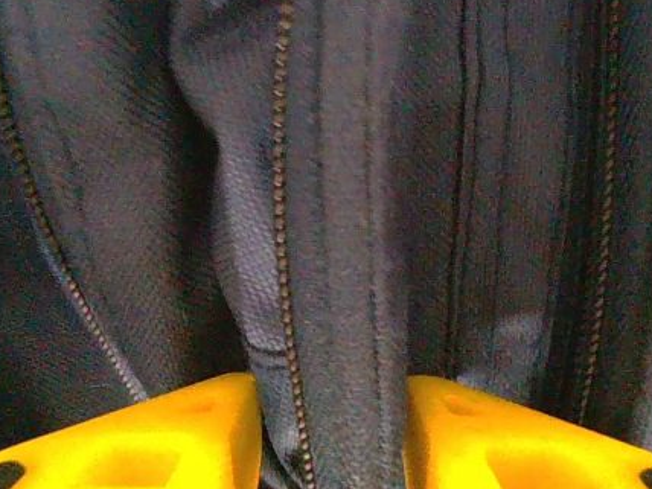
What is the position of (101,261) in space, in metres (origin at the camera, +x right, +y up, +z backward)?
(-0.032, -0.002, -0.085)

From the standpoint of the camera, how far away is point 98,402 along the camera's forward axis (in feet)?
0.326

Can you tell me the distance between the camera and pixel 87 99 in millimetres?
77

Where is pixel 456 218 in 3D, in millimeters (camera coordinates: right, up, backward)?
(19, 4, -88)

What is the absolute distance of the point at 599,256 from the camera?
0.087 meters

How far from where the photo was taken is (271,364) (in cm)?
8.4

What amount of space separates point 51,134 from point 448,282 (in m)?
0.060

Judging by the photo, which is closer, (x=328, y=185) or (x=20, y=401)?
(x=328, y=185)

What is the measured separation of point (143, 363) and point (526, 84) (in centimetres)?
7.0

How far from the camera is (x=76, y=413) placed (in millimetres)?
100

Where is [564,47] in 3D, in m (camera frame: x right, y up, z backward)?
(0.034, 0.028, -0.083)

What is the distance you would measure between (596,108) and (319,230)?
4.4 cm

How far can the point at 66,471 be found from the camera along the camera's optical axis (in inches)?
2.56

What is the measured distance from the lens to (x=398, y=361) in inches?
3.10

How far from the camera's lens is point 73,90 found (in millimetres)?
76

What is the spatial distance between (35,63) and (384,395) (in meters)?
0.062

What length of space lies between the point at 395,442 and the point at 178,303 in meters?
0.037

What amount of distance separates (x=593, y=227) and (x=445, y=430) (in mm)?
38

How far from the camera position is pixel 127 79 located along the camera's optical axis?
0.255 feet

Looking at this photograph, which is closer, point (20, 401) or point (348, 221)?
point (348, 221)
